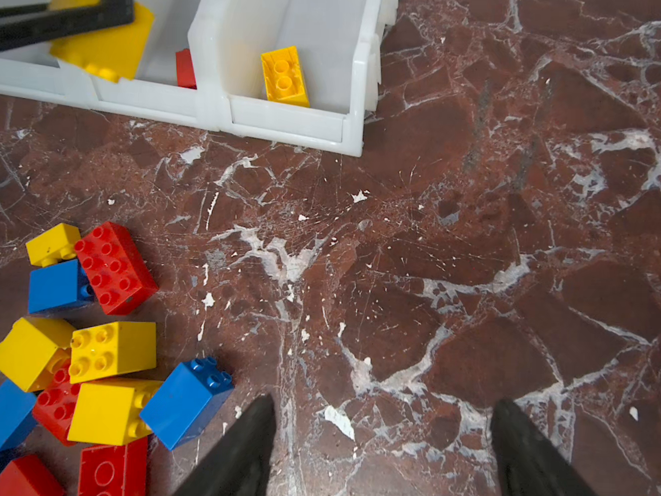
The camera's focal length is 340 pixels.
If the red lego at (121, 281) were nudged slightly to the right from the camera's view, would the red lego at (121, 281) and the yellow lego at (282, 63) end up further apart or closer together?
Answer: closer together
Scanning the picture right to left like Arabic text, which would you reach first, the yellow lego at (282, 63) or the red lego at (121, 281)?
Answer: the yellow lego
